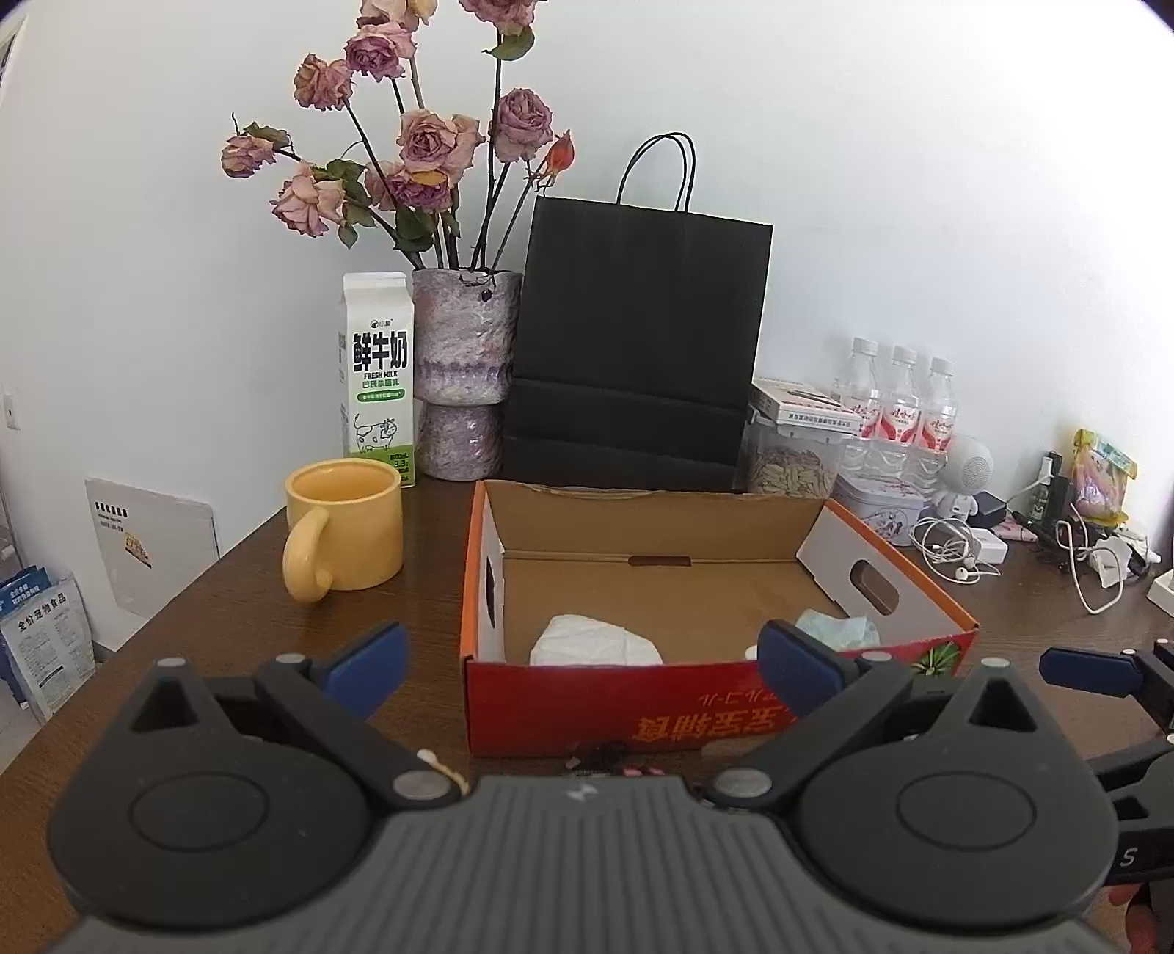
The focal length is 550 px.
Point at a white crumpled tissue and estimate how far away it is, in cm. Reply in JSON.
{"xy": [595, 643], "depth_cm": 33.6}
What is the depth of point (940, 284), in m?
0.586
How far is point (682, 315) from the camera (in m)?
0.539
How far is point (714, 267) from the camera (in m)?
0.517
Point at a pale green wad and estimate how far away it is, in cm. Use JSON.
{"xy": [837, 628], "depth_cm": 31.4}
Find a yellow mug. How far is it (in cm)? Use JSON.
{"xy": [345, 525], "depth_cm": 37.0}
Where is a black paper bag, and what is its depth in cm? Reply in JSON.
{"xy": [639, 346], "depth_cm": 55.6}
